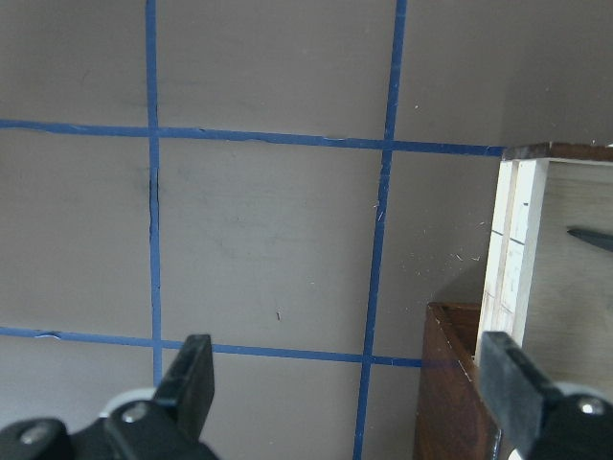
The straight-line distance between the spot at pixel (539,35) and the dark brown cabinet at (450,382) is 331 millimeters.
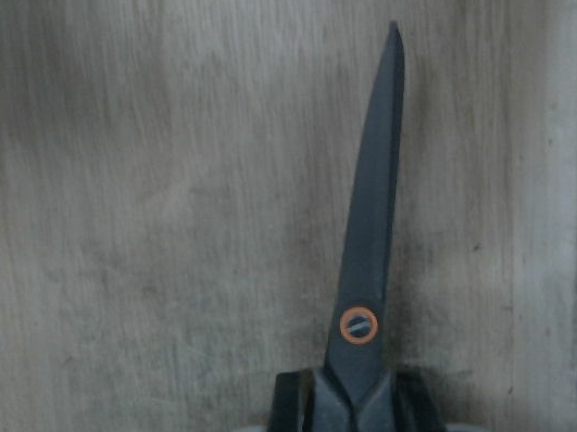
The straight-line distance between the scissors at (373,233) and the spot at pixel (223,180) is 48 millimeters.
